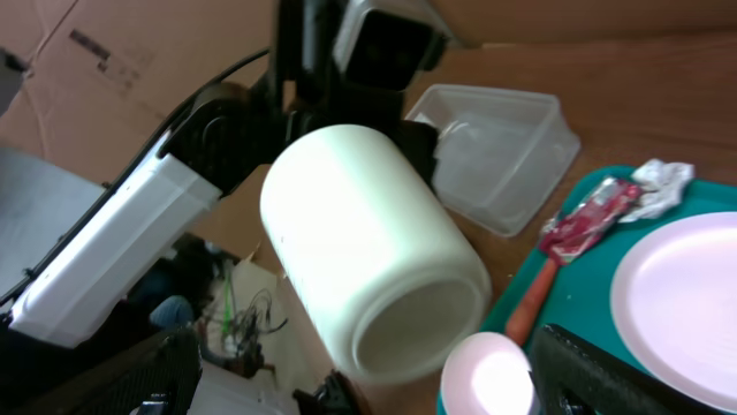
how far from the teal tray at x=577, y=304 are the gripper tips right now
449 millimeters
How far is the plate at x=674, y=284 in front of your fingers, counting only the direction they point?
250 millimeters
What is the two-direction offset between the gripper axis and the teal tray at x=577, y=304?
right: 256 millimeters, then down: 226 millimeters
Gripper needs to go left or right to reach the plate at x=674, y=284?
right
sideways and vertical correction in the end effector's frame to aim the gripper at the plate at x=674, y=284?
right: 323 millimeters, then down: 165 millimeters
